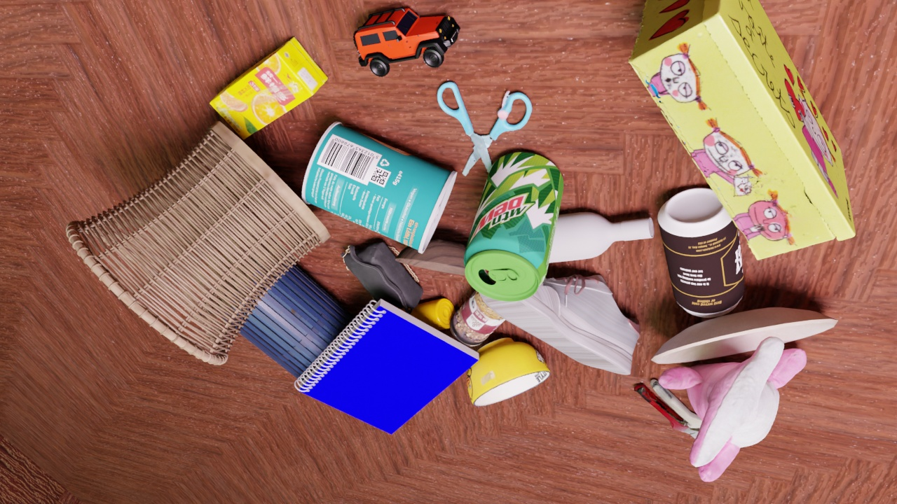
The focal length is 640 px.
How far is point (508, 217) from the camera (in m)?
0.620
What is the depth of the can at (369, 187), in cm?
72.3
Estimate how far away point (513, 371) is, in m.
0.872
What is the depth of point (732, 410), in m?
0.679
